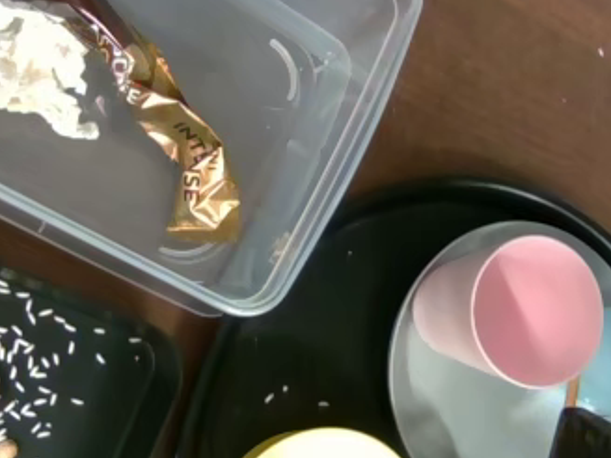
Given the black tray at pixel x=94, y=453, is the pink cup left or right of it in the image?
right

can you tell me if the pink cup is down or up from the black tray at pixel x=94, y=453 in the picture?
up

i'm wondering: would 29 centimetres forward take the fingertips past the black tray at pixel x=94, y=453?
Yes

